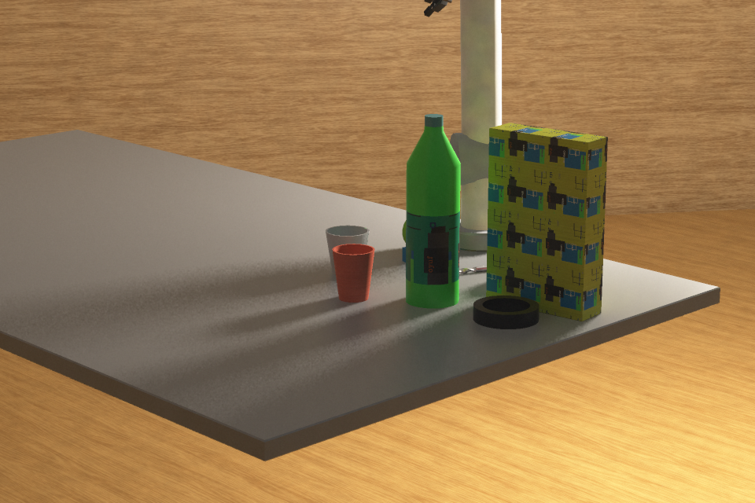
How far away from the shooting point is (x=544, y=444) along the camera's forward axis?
4.170m

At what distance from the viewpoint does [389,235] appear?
3.190 meters

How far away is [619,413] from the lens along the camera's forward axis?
437.6cm

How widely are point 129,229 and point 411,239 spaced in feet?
2.421

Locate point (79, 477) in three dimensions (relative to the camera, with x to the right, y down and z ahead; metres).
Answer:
(-0.703, 0.534, 3.966)

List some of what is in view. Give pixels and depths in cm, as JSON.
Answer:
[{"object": "bottle", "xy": [432, 219], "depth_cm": 269.8}]

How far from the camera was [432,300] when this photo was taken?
2734 millimetres

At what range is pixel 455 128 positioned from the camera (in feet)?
20.460

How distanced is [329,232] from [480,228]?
12.32 inches

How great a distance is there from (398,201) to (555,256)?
360.7cm

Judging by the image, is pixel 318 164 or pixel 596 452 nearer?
pixel 596 452

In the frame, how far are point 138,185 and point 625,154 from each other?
3151mm

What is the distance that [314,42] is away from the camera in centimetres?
605.8

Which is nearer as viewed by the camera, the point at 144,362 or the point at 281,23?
the point at 144,362

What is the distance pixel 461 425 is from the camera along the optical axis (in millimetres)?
4293

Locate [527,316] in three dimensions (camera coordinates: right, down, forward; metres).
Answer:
(0.235, 0.102, 2.635)

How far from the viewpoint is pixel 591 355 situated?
482.8cm

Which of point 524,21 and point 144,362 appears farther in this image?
point 524,21
